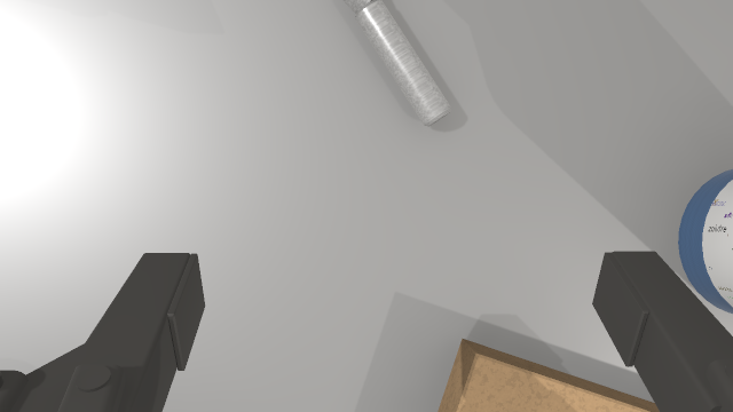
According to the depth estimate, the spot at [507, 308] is 21.8 centimeters from the camera.
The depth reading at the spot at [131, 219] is 21.4 centimeters.
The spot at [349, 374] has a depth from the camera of 21.6 centimeters.
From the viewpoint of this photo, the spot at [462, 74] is 21.9 centimeters away.
